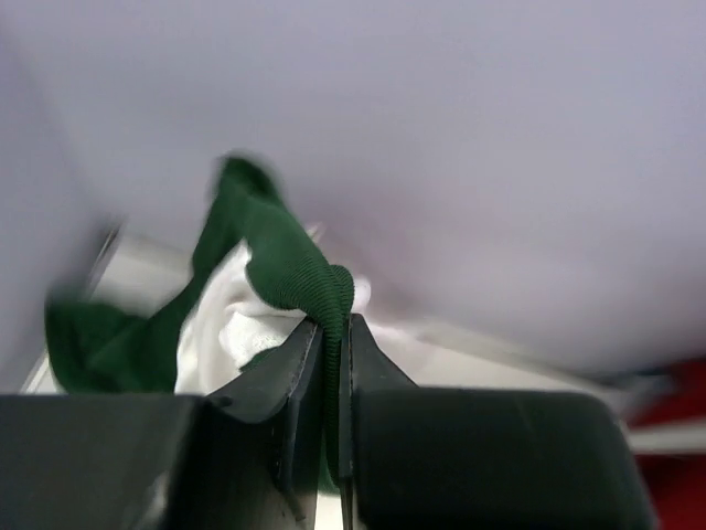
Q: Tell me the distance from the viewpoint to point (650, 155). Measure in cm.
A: about 32.0 cm
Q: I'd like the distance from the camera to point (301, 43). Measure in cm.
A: about 30.3 cm
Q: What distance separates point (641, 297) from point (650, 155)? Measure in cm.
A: about 21.6 cm
